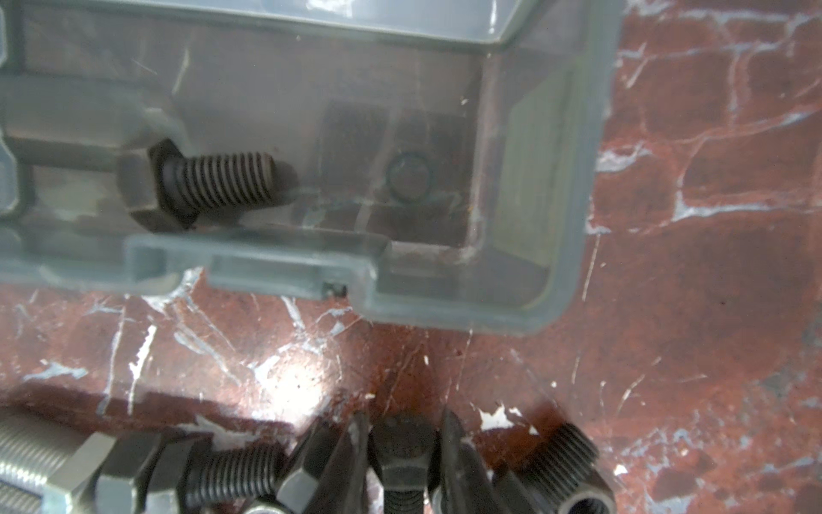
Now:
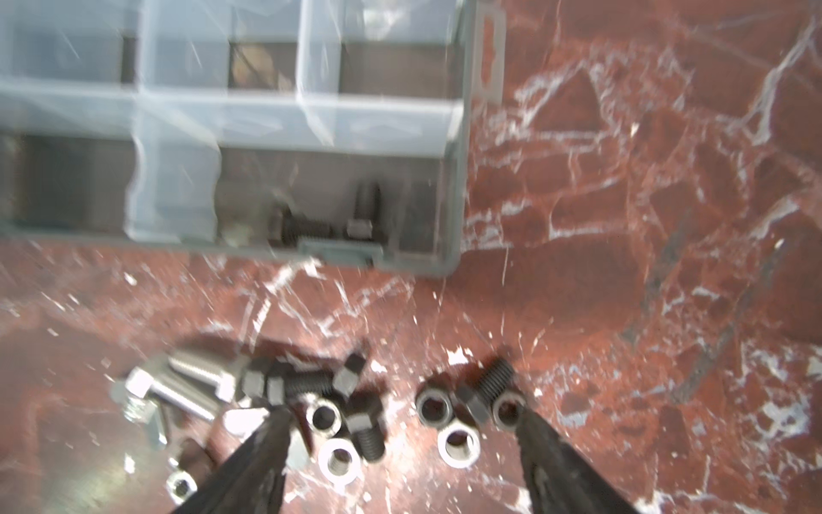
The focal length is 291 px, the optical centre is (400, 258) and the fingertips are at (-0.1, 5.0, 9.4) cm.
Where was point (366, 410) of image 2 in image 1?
out of view
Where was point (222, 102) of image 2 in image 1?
out of view
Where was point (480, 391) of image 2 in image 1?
[538, 485]
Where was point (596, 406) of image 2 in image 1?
[705, 487]
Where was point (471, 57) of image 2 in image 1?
out of view
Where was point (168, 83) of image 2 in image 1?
out of view
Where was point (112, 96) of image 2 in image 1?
out of view
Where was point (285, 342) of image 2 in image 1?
[191, 395]
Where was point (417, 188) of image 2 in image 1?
[437, 111]
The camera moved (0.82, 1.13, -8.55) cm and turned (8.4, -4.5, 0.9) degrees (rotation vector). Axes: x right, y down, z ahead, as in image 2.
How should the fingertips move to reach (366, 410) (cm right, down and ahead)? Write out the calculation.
Same point in image 1: out of view, so can't triangulate
Depth by eye ≈ 16.3 cm
Right of the camera ≈ -1.9 cm
Down from the camera ≈ 8.0 cm
Offset = (right, down, depth) − fingertips = (-1.9, 8.0, 16.3) − (-0.1, 5.0, 9.4) = (-1.8, 3.0, 6.9) cm
If I closed now, would that point be between the fingertips? no
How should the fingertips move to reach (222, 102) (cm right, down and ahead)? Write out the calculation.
Same point in image 1: out of view, so can't triangulate
Depth by eye ≈ 13.1 cm
Right of the camera ≈ -8.0 cm
Down from the camera ≈ -6.6 cm
Offset = (right, down, depth) − fingertips = (-8.0, -6.6, 13.1) − (-0.1, 5.0, 9.4) = (-7.9, -11.6, 3.7) cm
If I closed now, would that point be between the fingertips? no
